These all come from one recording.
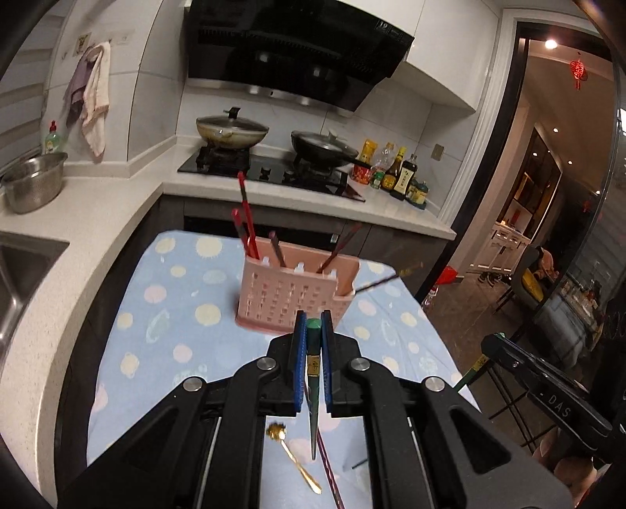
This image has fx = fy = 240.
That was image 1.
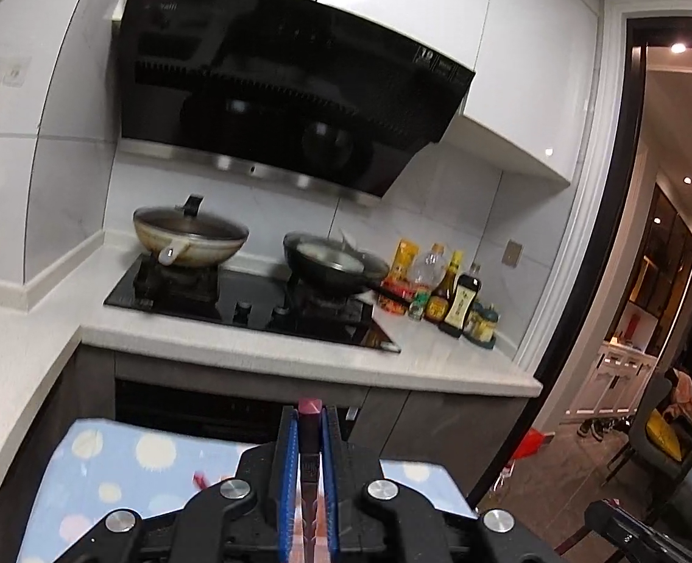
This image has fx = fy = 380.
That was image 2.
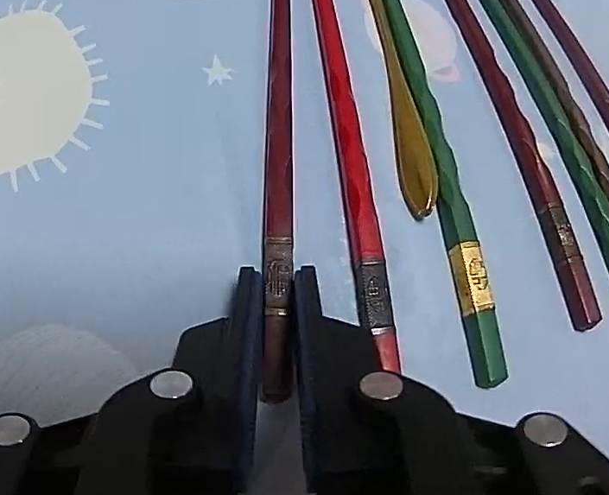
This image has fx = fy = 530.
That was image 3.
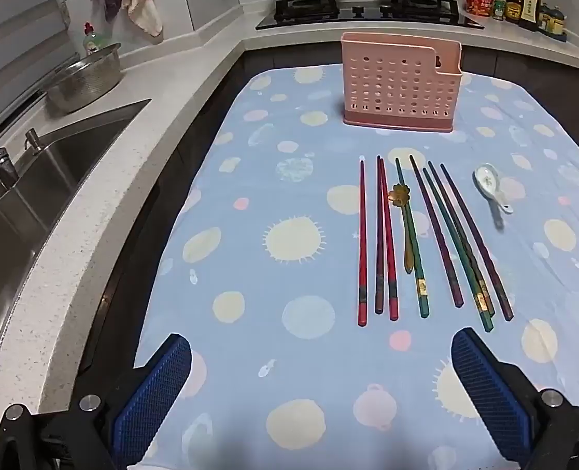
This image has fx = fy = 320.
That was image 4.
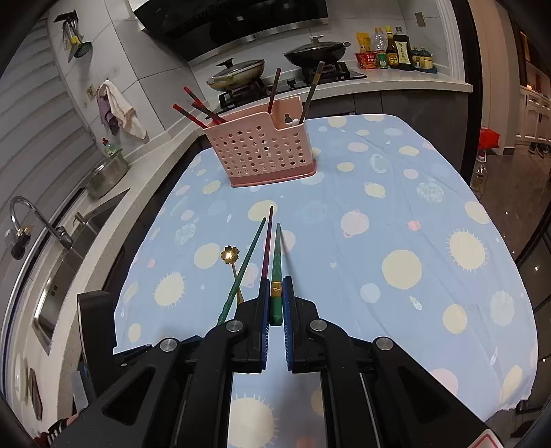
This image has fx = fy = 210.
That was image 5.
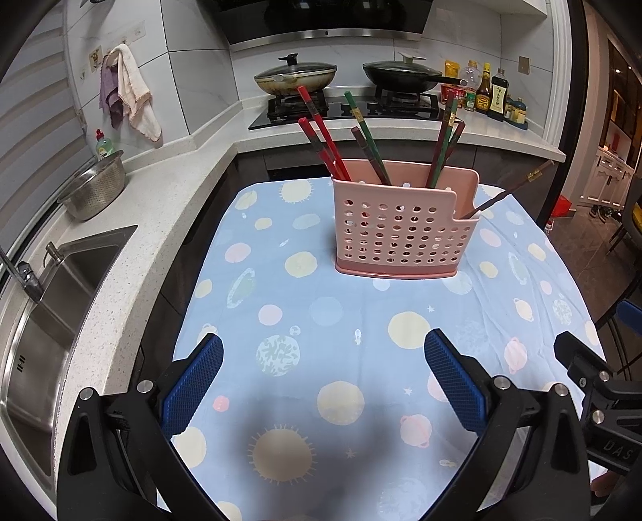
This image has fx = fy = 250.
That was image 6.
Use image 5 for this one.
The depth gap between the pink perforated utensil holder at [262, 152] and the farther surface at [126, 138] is 43.4 cm.
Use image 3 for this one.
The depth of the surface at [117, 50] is 14.8 cm.
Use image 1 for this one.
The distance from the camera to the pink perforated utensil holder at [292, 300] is 36.3 cm.
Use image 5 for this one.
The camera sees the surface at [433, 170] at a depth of 30.8 cm.
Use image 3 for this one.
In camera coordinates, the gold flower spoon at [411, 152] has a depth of 15.3 cm.
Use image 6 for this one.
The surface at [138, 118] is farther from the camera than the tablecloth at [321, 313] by 21.3 cm.
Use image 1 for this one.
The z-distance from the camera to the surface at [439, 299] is 204.6 cm.
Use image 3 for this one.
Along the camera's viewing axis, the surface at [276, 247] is 13.6 cm out.
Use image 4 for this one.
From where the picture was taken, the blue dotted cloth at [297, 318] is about 29.1 cm away.
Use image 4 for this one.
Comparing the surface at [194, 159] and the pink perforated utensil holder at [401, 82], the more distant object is the surface at [194, 159].
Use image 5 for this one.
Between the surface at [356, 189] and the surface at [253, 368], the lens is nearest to the surface at [253, 368].
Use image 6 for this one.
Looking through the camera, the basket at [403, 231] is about 27.8 cm away.
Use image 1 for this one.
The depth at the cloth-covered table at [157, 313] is 34.1 cm.
